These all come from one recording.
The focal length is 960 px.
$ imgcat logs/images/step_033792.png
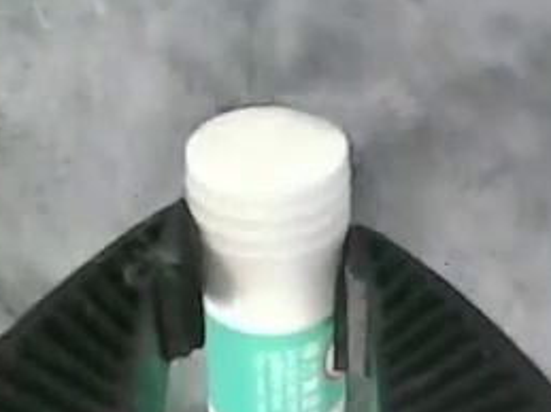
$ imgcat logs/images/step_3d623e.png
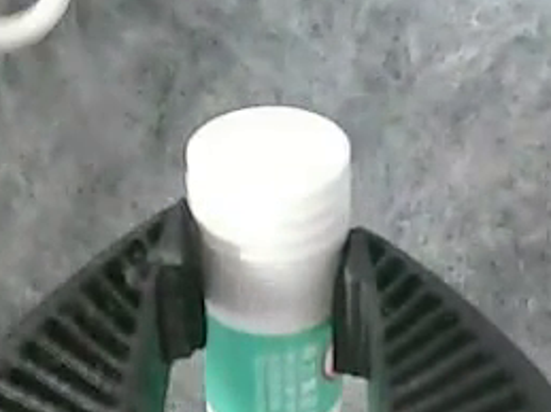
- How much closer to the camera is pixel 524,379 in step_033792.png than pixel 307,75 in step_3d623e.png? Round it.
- 12 centimetres
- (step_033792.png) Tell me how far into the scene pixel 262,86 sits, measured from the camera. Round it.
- 12 centimetres
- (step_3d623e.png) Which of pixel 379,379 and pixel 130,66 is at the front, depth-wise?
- pixel 379,379
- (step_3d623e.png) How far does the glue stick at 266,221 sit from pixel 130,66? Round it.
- 12 centimetres
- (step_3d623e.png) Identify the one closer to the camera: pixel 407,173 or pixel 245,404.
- pixel 245,404
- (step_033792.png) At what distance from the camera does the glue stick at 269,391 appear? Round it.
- 13 centimetres
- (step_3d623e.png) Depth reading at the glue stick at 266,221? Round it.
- 12 centimetres
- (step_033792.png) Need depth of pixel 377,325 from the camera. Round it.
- 11 centimetres
